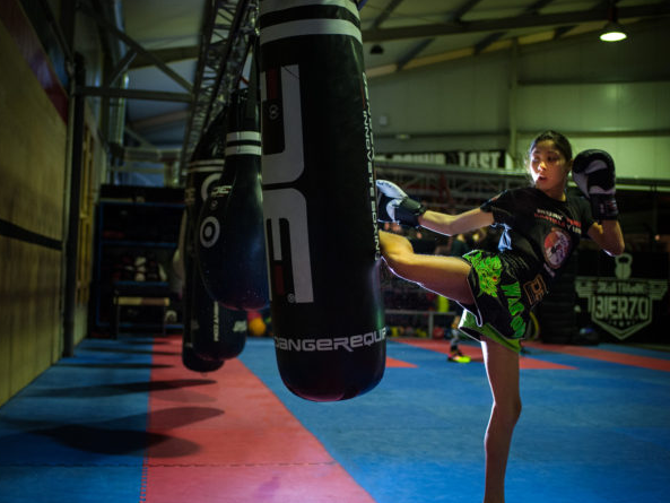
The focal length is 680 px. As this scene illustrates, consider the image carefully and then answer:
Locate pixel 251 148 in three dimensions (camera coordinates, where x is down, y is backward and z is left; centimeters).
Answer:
(-52, -345, 43)

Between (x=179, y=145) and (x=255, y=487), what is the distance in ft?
63.1

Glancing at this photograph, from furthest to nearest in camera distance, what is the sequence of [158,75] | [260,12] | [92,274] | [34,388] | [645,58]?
[645,58]
[158,75]
[92,274]
[34,388]
[260,12]

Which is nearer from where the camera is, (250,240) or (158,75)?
(250,240)

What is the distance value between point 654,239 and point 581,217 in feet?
42.4

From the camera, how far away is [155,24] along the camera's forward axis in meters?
10.9

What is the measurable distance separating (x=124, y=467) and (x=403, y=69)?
16.3 meters

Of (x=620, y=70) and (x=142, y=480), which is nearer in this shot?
(x=142, y=480)

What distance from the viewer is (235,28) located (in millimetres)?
5877

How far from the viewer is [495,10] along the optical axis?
1402 centimetres

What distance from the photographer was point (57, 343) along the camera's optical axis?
7884mm

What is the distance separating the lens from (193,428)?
4.49 m

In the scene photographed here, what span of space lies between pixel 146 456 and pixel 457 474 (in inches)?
66.5

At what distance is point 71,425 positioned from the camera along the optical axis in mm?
4479

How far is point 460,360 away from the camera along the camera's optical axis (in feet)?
30.3

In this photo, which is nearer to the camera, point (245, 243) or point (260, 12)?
point (260, 12)

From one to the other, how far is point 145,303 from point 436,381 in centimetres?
601

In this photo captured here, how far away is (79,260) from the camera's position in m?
9.51

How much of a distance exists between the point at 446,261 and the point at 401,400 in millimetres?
3586

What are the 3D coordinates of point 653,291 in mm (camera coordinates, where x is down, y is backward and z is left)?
(788, -13629, -6330)

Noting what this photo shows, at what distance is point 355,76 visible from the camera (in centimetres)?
207

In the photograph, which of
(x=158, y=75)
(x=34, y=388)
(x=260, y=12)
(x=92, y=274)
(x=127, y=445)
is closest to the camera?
(x=260, y=12)

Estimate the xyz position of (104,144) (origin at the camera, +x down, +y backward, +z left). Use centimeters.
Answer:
(-205, -1283, 440)
